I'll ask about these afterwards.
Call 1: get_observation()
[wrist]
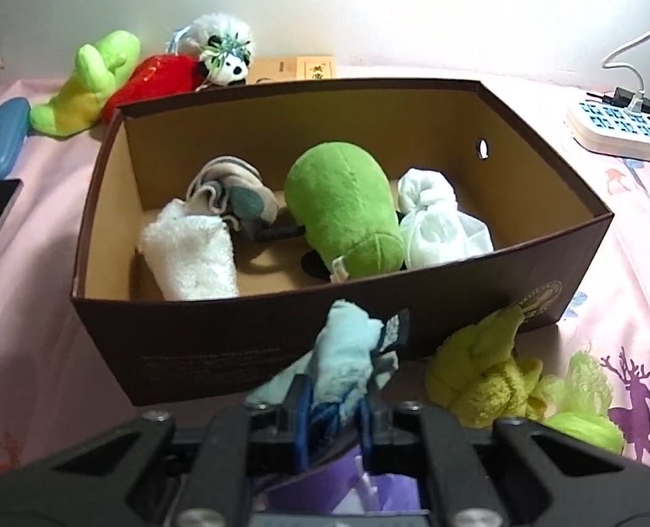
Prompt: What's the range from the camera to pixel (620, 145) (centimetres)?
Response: 52.1

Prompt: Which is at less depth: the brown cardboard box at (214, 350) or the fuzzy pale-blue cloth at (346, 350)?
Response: fuzzy pale-blue cloth

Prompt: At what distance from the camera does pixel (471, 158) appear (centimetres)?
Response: 43.7

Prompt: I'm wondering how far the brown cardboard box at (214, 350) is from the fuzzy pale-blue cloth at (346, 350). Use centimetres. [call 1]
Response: 12.1

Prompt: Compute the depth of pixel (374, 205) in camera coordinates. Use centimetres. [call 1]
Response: 33.9

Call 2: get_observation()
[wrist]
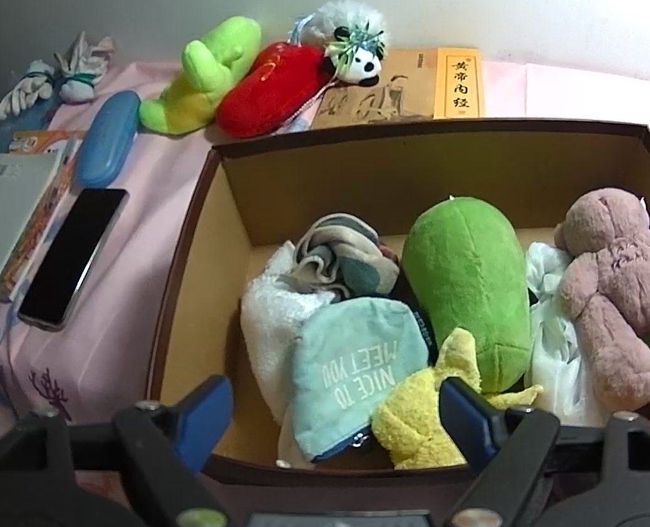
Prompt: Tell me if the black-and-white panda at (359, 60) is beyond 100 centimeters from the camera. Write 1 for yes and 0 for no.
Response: 0

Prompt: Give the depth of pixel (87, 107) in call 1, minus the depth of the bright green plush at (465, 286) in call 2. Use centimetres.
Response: 23.5

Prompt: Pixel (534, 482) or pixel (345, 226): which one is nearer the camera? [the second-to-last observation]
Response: pixel (534, 482)

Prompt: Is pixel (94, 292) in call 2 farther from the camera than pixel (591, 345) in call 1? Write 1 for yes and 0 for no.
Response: 1

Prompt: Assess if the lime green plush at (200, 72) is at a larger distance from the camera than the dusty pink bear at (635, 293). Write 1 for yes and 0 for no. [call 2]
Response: 1

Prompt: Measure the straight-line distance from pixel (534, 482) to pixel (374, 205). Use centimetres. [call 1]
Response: 28.4

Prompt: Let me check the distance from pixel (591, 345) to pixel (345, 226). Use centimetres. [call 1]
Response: 21.6

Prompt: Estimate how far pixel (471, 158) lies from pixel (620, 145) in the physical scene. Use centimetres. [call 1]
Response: 26.9

